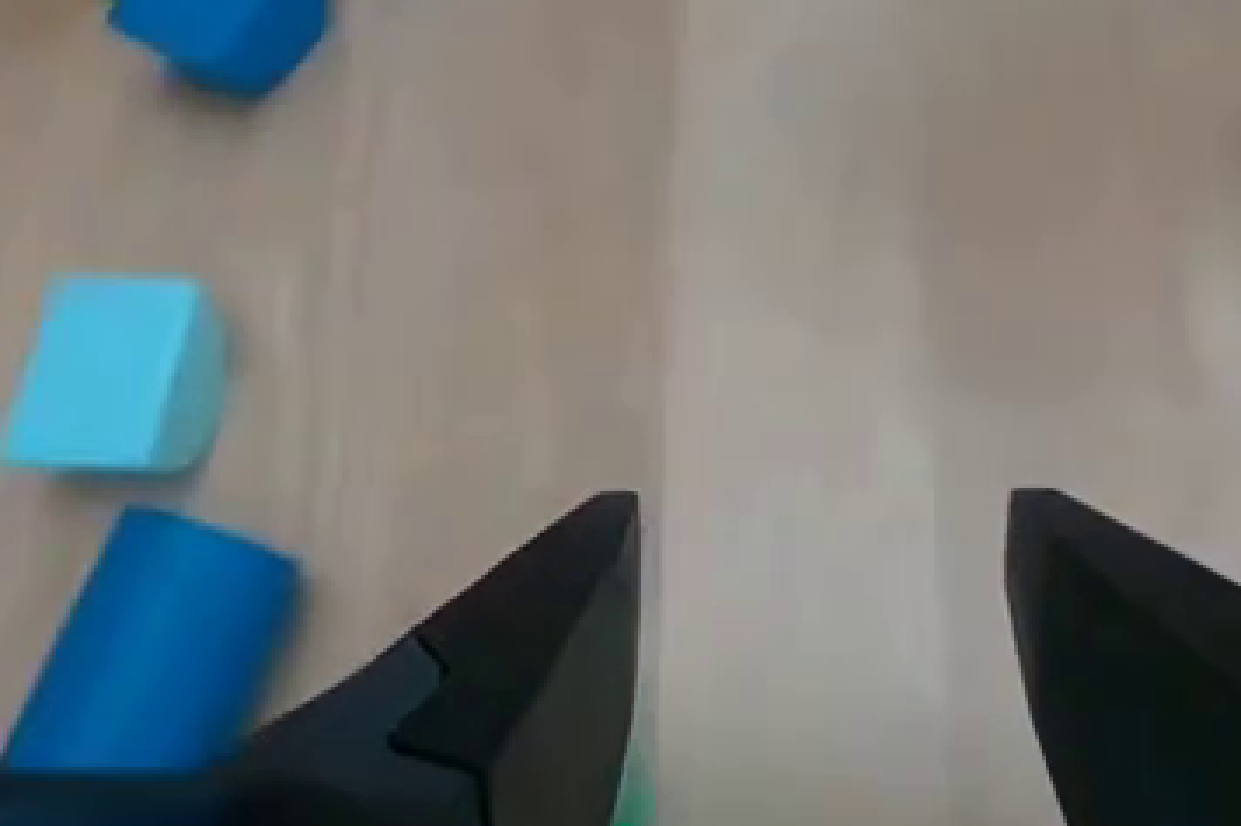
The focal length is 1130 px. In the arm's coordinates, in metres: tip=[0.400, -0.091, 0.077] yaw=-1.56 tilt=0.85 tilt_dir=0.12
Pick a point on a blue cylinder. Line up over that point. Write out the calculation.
Blue cylinder: at (148, 646)
Going straight down, the gripper lands at: (846, 690)
Offset right in the picture ≈ -0.102 m
Offset up in the picture ≈ 0.002 m
Picture right, in the arm's axes = (cos(yaw), sin(yaw)) = (cos(-1.56), sin(-1.56)) = (0.011, -1.000)
Picture up, in the arm's axes = (-sin(yaw), cos(yaw)) = (1.000, 0.011)
Move = offset right × picture right + offset up × picture up = -0.102 × (0.011, -1.000) + 0.002 × (1.000, 0.011) = (0.001, 0.102) m
Target = tip + move = (0.400, -0.091) + (0.001, 0.102) = (0.401, 0.011) m
Length of the move = √(0.001² + 0.102²) = 0.102 m
Lined up before the move (within 0.02 m)? 0.102 ≥ 0.02, so no
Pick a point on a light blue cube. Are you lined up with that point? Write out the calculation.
Light blue cube: at (113, 381)
Going straight down, the gripper lands at: (846, 690)
Offset right in the picture ≈ -0.124 m
Offset up in the picture ≈ 0.049 m
Picture right, in the arm's axes = (cos(yaw), sin(yaw)) = (cos(-1.56), sin(-1.56)) = (0.011, -1.000)
Picture up, in the arm's axes = (-sin(yaw), cos(yaw)) = (1.000, 0.011)
Move = offset right × picture right + offset up × picture up = -0.124 × (0.011, -1.000) + 0.049 × (1.000, 0.011) = (0.048, 0.125) m
Target = tip + move = (0.400, -0.091) + (0.048, 0.125) = (0.448, 0.034) m
Length of the move = √(0.048² + 0.125²) = 0.134 m
Lined up (within 0.02 m)? 0.134 ≥ 0.02, so no
